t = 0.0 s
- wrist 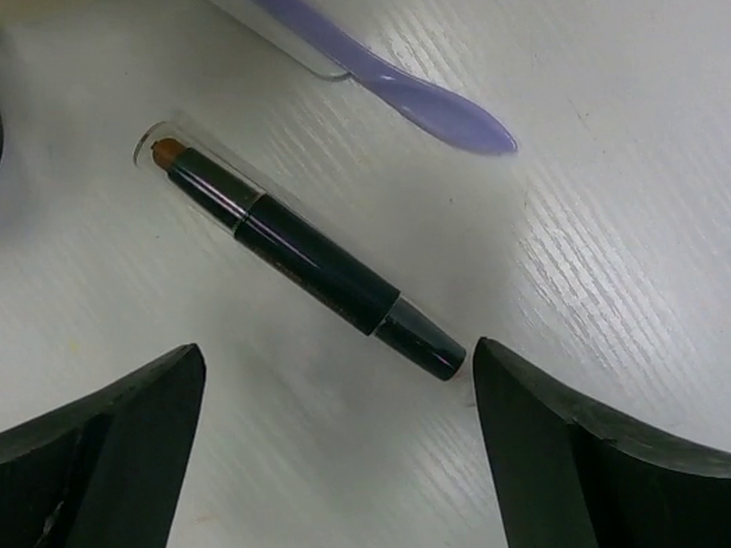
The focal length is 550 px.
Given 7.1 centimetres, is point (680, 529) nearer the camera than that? yep
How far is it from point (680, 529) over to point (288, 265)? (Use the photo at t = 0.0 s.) 12.3 centimetres
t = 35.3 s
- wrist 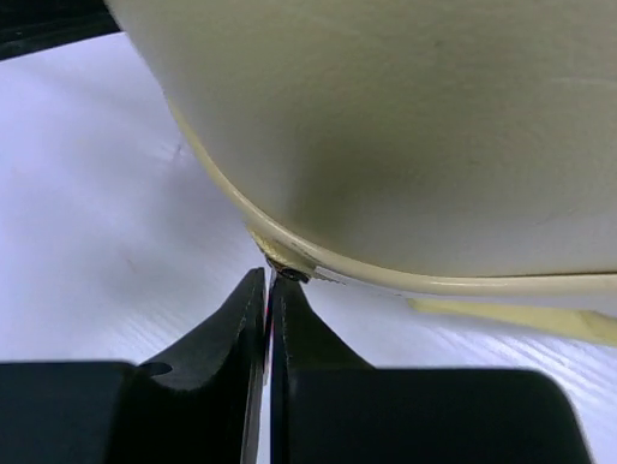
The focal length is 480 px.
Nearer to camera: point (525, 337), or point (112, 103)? point (525, 337)
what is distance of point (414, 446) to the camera 3.0 centimetres
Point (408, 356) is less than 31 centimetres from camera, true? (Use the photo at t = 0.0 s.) yep
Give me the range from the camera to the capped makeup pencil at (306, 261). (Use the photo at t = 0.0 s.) 16.0 centimetres
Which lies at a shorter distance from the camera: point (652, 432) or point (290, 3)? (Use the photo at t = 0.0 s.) point (652, 432)
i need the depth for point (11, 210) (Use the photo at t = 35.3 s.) 24.1 centimetres
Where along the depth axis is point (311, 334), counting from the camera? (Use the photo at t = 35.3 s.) 9.3 centimetres
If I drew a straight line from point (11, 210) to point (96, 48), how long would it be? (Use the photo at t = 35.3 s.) 10.2 centimetres
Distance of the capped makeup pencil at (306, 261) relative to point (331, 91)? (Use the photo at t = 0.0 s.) 5.0 centimetres
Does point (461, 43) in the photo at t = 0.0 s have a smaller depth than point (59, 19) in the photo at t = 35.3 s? nope
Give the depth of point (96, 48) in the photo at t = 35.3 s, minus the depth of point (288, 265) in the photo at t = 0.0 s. 9.8 centimetres
